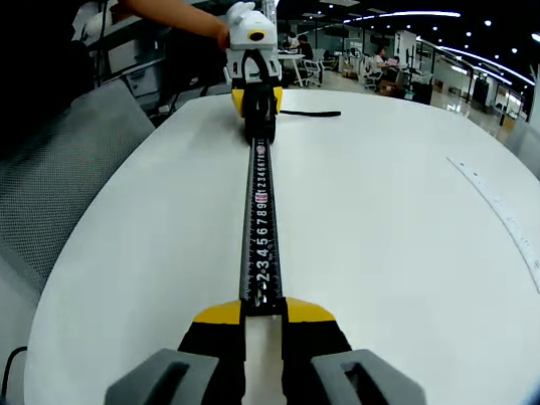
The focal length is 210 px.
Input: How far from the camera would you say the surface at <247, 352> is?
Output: ~109 mm
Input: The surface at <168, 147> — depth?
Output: ~329 mm
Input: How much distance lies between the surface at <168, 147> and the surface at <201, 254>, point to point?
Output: ~244 mm
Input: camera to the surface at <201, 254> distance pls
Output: ~168 mm
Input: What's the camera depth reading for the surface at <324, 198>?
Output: ~216 mm
